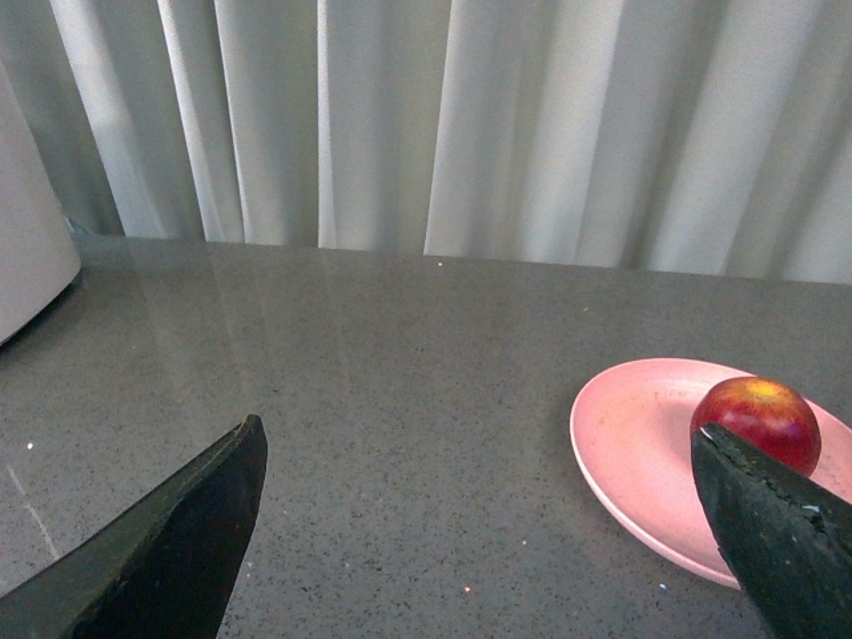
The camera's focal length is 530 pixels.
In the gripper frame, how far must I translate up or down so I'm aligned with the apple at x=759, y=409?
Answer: Down 15.8 cm
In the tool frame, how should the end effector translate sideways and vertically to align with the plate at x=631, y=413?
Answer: Right 17.0 cm, down 22.4 cm
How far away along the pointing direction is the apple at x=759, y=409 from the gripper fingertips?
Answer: 20.4 cm
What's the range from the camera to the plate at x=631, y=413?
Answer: 45.7 cm
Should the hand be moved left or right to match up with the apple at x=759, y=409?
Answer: Right
